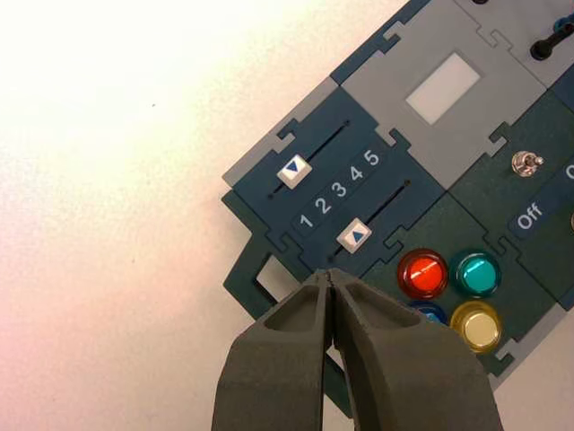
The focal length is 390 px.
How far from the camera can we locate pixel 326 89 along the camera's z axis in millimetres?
260

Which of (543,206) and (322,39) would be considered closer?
(543,206)

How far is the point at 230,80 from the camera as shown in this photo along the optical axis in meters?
0.280

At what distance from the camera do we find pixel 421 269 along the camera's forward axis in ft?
0.781

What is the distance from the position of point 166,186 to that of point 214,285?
77mm

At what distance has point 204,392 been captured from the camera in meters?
0.261

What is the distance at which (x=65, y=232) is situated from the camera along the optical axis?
0.276 m

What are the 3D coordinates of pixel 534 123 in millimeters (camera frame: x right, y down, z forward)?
(166, -62, 252)

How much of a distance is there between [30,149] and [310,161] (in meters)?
0.201

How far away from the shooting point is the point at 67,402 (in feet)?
0.869

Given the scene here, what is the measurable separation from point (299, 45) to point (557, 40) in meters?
0.172

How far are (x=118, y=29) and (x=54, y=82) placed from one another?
61mm

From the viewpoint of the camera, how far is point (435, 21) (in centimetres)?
26.1

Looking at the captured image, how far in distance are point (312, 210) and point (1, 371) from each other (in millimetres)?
238

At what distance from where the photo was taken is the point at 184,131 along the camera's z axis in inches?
10.96

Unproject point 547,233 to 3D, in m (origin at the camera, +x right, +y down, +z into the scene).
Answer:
(0.170, 0.011, 0.245)

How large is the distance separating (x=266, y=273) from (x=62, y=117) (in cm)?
18.5

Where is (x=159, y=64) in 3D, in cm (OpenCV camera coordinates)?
(-9.2, -10.9, 28.4)

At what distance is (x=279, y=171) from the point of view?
25.5 cm

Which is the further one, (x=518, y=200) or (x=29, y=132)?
(x=29, y=132)

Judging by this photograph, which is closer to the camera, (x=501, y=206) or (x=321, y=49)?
(x=501, y=206)
